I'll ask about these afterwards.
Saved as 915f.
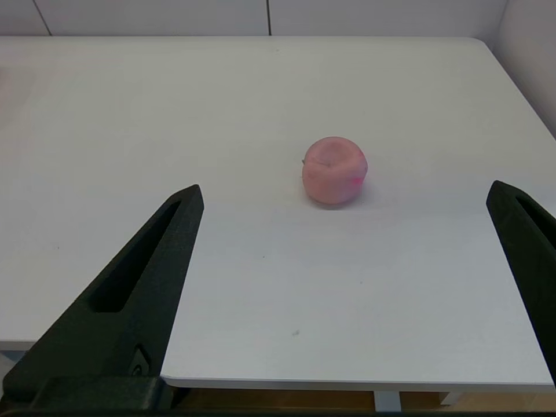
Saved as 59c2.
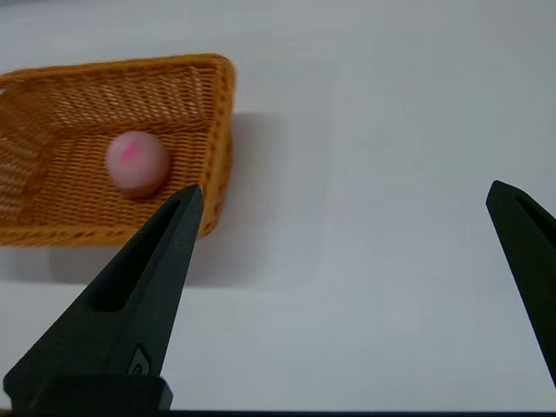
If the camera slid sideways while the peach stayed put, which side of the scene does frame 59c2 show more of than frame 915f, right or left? right
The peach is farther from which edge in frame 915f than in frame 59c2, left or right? left
